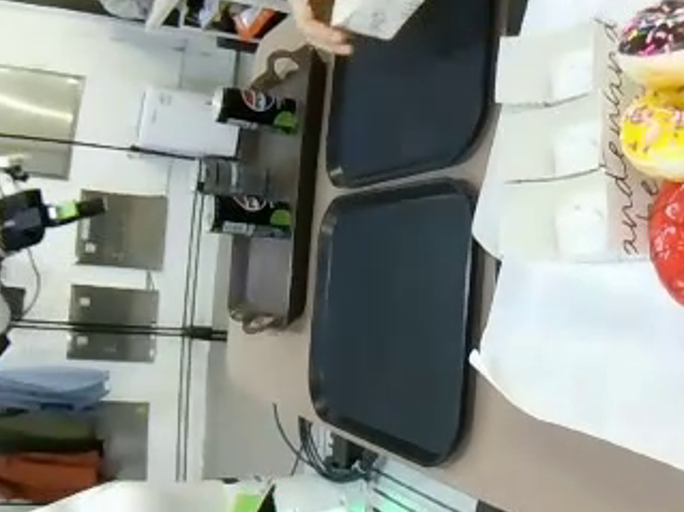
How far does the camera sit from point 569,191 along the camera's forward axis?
0.492 metres

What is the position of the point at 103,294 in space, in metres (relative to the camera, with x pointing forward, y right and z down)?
(3.649, -1.158, 0.178)

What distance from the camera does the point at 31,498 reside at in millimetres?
3347

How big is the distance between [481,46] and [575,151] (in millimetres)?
238

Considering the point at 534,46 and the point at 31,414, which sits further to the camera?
the point at 31,414

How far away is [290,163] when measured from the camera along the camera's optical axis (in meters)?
1.105

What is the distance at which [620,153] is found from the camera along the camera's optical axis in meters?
0.452

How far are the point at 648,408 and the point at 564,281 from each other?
12.4 centimetres

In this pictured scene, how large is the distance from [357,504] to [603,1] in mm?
841

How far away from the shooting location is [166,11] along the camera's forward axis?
3.155 metres

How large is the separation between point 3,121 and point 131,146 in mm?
685

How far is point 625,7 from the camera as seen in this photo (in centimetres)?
50.9

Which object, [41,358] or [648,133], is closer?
[648,133]

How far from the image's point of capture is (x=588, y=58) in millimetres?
476

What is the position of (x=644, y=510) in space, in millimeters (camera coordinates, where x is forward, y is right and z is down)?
(461, 194, 168)

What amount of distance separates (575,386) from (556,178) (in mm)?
141

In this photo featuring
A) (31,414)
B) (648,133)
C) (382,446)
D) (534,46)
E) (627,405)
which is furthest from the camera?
(31,414)

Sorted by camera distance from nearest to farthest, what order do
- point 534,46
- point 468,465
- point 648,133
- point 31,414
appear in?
point 648,133
point 534,46
point 468,465
point 31,414

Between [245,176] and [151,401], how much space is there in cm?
274.1

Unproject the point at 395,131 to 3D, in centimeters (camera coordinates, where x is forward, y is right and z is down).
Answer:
(82.1, 5.5, -13.3)

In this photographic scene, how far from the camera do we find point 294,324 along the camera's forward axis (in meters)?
1.032

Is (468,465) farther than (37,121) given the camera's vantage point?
No

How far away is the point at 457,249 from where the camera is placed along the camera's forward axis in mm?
691
